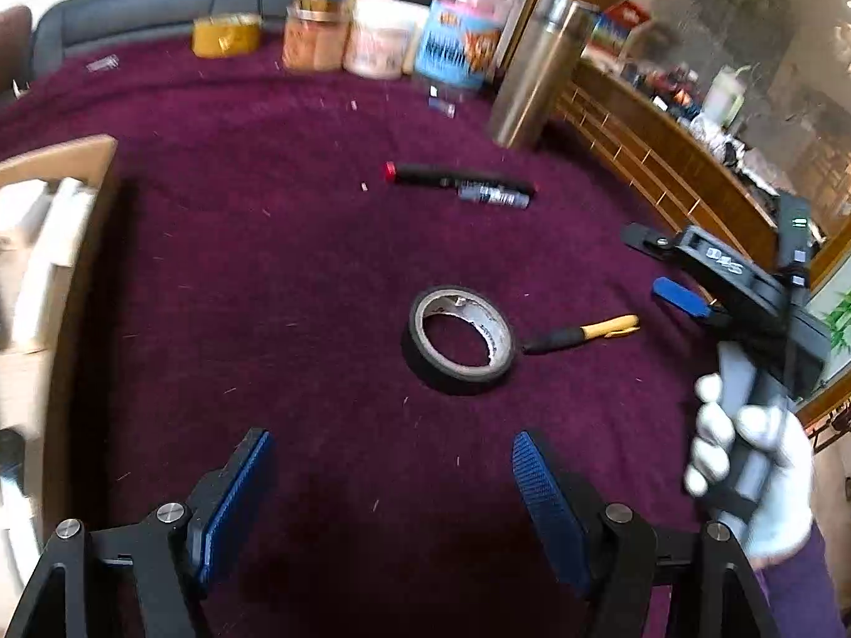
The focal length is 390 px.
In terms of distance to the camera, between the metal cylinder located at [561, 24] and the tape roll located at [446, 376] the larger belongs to the metal cylinder.
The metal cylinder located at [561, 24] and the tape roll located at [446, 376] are 358 millimeters apart.
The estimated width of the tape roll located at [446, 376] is 57 millimeters.
